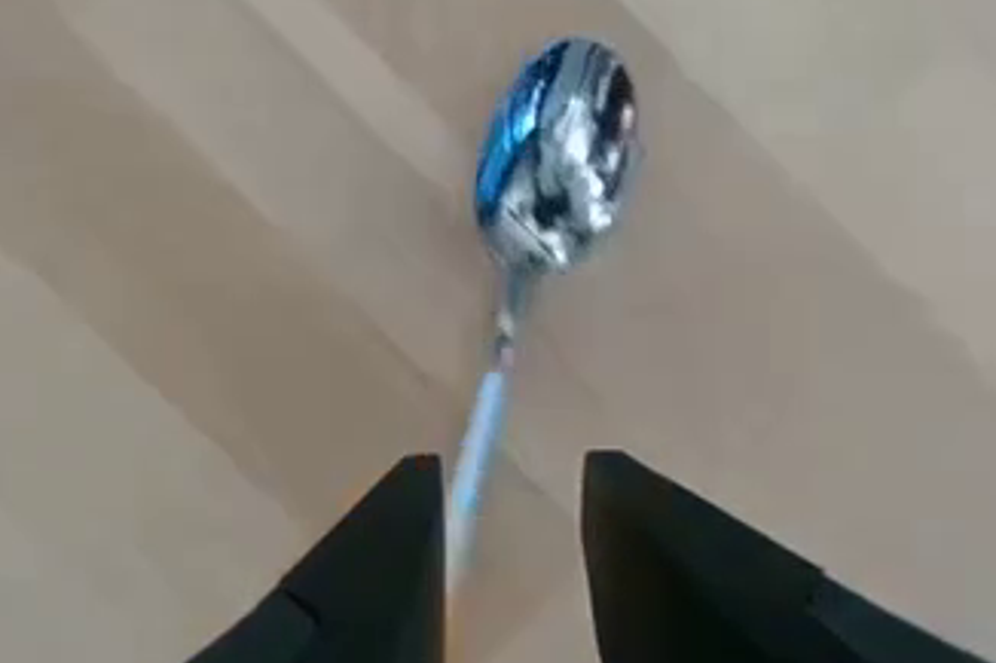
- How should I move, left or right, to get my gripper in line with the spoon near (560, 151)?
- right
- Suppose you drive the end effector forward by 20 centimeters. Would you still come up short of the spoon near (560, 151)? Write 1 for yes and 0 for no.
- 0
